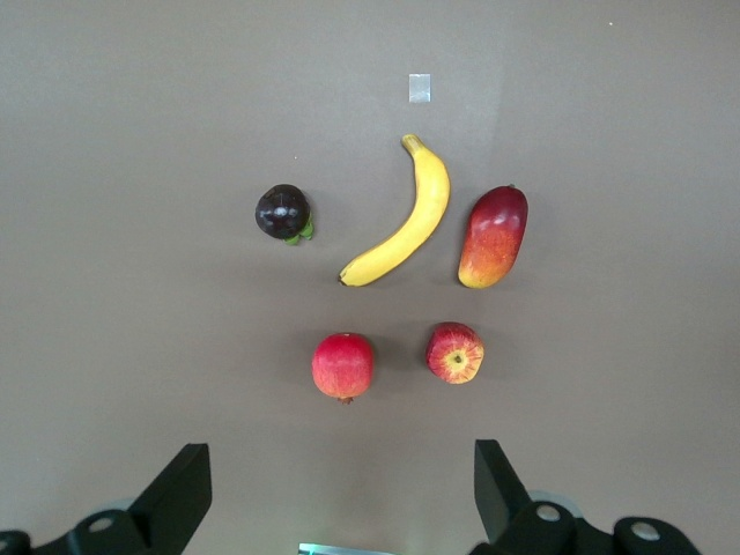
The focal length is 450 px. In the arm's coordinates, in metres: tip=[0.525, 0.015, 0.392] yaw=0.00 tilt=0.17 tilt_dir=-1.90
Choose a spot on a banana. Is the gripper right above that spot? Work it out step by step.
Banana: pixel (386, 254)
Spot straight below the gripper: (381, 259)
Gap right in the image ≈ 0.006 m
Gap up in the image ≈ 0.005 m
Image right, in the arm's axes = (cos(yaw), sin(yaw)) = (cos(0.00), sin(0.00)) = (1.000, 0.000)
Image up, in the arm's axes = (-sin(yaw), cos(yaw)) = (0.000, 1.000)
Move = gap right × image right + gap up × image up = 0.006 × (1.000, 0.000) + 0.005 × (0.000, 1.000) = (0.006, 0.005) m
New position = tip + move = (0.525, 0.015) + (0.006, 0.005) = (0.531, 0.020) m
Distance to move = √(0.006² + 0.005²) = 0.008 m
Lined up (within 0.02 m)? 0.008 < 0.02, so yes
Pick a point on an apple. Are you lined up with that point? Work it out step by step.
Apple: pixel (456, 346)
Spot straight below the gripper: (381, 259)
Gap right in the image ≈ 0.084 m
Gap up in the image ≈ -0.098 m
Image right, in the arm's axes = (cos(yaw), sin(yaw)) = (cos(0.00), sin(0.00)) = (1.000, 0.000)
Image up, in the arm's axes = (-sin(yaw), cos(yaw)) = (0.000, 1.000)
Move = gap right × image right + gap up × image up = 0.084 × (1.000, 0.000) + (-0.098) × (0.000, 1.000) = (0.084, -0.098) m
New position = tip + move = (0.525, 0.015) + (0.084, -0.098) = (0.609, -0.083) m
Distance to move = √(0.084² + (-0.098)²) = 0.129 m
Lined up (within 0.02 m)? 0.129 ≥ 0.02, so no
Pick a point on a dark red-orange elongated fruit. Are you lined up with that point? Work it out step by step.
Dark red-orange elongated fruit: pixel (497, 222)
Spot straight below the gripper: (381, 259)
Gap right in the image ≈ 0.127 m
Gap up in the image ≈ 0.042 m
Image right, in the arm's axes = (cos(yaw), sin(yaw)) = (cos(0.00), sin(0.00)) = (1.000, 0.000)
Image up, in the arm's axes = (-sin(yaw), cos(yaw)) = (0.000, 1.000)
Move = gap right × image right + gap up × image up = 0.127 × (1.000, 0.000) + 0.042 × (0.000, 1.000) = (0.127, 0.042) m
New position = tip + move = (0.525, 0.015) + (0.127, 0.042) = (0.652, 0.057) m
Distance to move = √(0.127² + 0.042²) = 0.134 m
Lined up (within 0.02 m)? 0.134 ≥ 0.02, so no
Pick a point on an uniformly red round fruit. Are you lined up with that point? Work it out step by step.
Uniformly red round fruit: pixel (342, 357)
Spot straight below the gripper: (381, 259)
Gap right in the image ≈ -0.046 m
Gap up in the image ≈ -0.112 m
Image right, in the arm's axes = (cos(yaw), sin(yaw)) = (cos(0.00), sin(0.00)) = (1.000, 0.000)
Image up, in the arm's axes = (-sin(yaw), cos(yaw)) = (0.000, 1.000)
Move = gap right × image right + gap up × image up = -0.046 × (1.000, 0.000) + (-0.112) × (0.000, 1.000) = (-0.046, -0.112) m
New position = tip + move = (0.525, 0.015) + (-0.046, -0.112) = (0.479, -0.097) m
Distance to move = √((-0.046)² + (-0.112)²) = 0.121 m
Lined up (within 0.02 m)? 0.121 ≥ 0.02, so no
